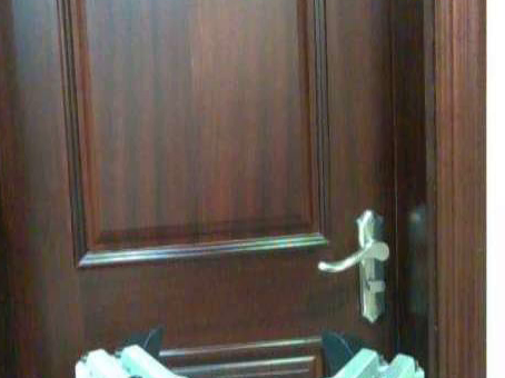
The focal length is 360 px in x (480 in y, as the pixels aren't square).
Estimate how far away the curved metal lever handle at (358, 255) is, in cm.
57.0
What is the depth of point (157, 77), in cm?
61.0
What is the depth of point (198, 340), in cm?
63.0
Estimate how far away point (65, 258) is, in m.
0.620
